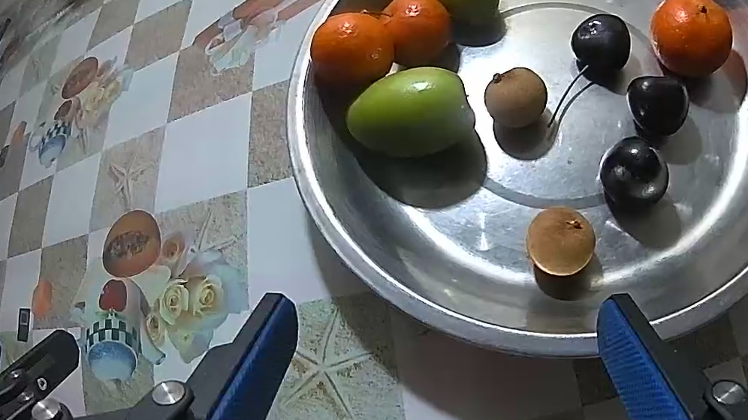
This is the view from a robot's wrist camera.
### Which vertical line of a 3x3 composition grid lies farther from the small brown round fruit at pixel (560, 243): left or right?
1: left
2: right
1

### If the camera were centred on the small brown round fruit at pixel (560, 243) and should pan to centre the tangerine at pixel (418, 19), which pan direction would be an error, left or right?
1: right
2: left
1

